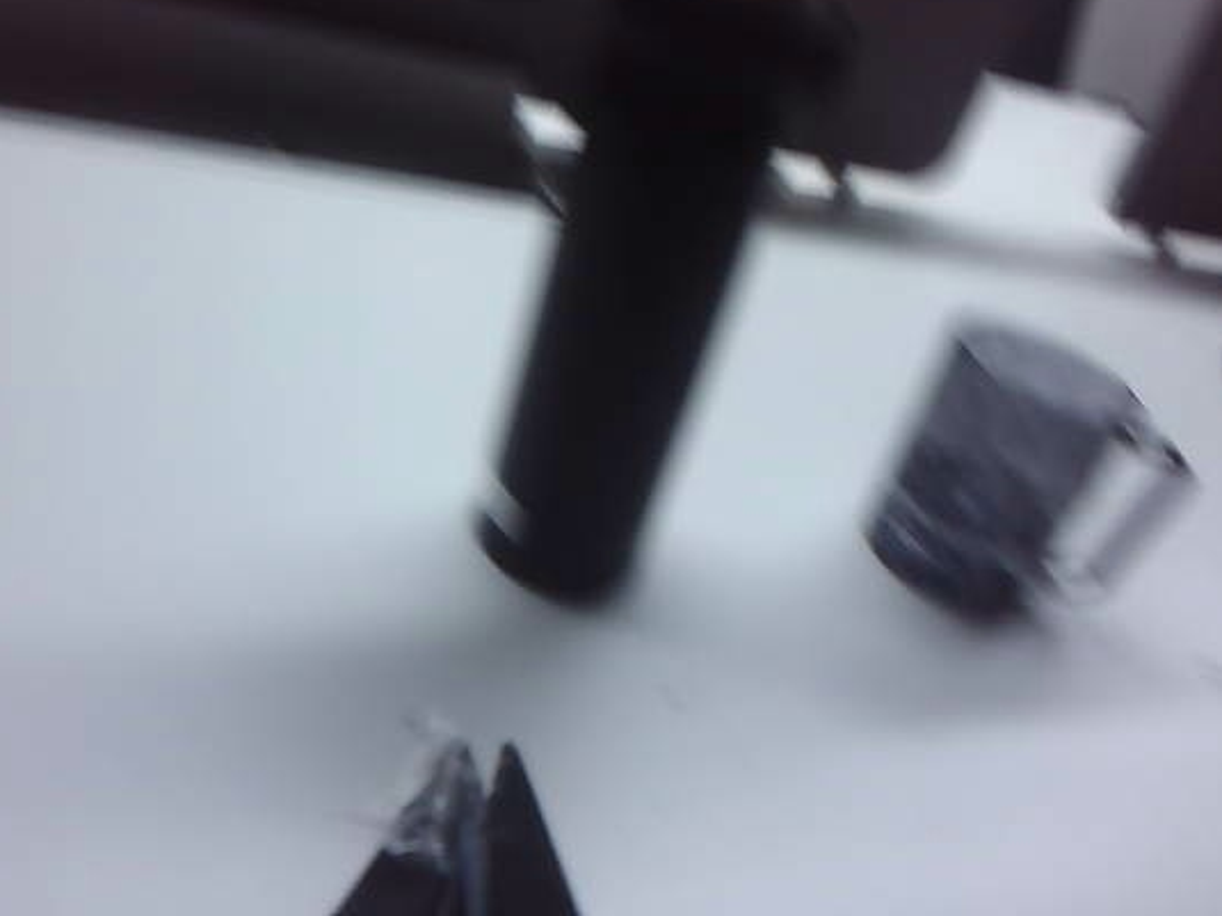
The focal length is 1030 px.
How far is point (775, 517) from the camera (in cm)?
45.0
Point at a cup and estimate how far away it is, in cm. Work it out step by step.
Pixel: (997, 469)
Edges: (954, 615), (1095, 364)
Size in pixels = √((1095 − 954)² + (615 − 364)²) = 288 px
Real size ≈ 11.8 cm
Distance = focal length × real size / size in pixels = 1030 × 11.8 / 288 = 42.2 cm
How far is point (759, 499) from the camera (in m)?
0.459
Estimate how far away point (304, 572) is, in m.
0.342
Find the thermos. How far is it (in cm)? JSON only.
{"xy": [631, 311], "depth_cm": 31.5}
